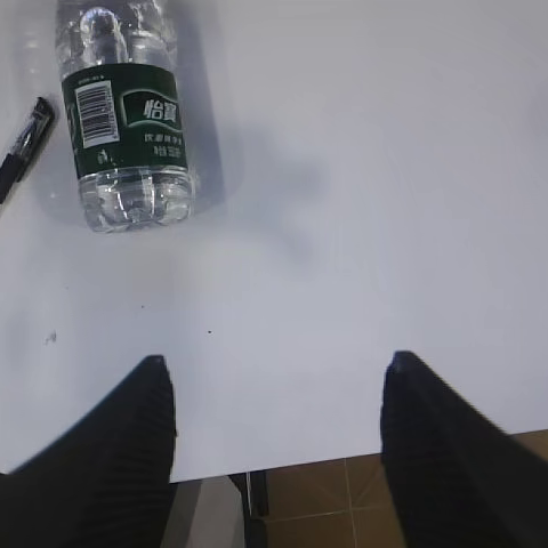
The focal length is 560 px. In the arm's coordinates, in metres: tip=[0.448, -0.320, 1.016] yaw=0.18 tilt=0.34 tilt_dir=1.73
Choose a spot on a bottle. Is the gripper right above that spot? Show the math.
Bottle: pixel (114, 45)
Spot straight below the gripper: (265, 262)
Gap right in the image ≈ -0.077 m
Gap up in the image ≈ 0.118 m
Image right, in the arm's axes = (cos(yaw), sin(yaw)) = (cos(0.18), sin(0.18)) = (0.984, 0.179)
Image up, in the arm's axes = (-sin(yaw), cos(yaw)) = (-0.179, 0.984)
Move = gap right × image right + gap up × image up = -0.077 × (0.984, 0.179) + 0.118 × (-0.179, 0.984) = (-0.097, 0.102) m
Target = tip + move = (0.448, -0.320) + (-0.097, 0.102) = (0.351, -0.218) m
Distance to move = √((-0.097)² + 0.102²) = 0.141 m
Lined up (within 0.02 m)? 0.141 ≥ 0.02, so no
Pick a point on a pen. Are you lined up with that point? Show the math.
Pen: pixel (31, 137)
Spot straight below the gripper: (265, 262)
Gap right in the image ≈ -0.140 m
Gap up in the image ≈ 0.076 m
Image right, in the arm's axes = (cos(yaw), sin(yaw)) = (cos(0.18), sin(0.18)) = (0.984, 0.179)
Image up, in the arm's axes = (-sin(yaw), cos(yaw)) = (-0.179, 0.984)
Move = gap right × image right + gap up × image up = -0.140 × (0.984, 0.179) + 0.076 × (-0.179, 0.984) = (-0.151, 0.050) m
Target = tip + move = (0.448, -0.320) + (-0.151, 0.050) = (0.297, -0.270) m
Distance to move = √((-0.151)² + 0.050²) = 0.159 m
Lined up (within 0.02 m)? 0.159 ≥ 0.02, so no
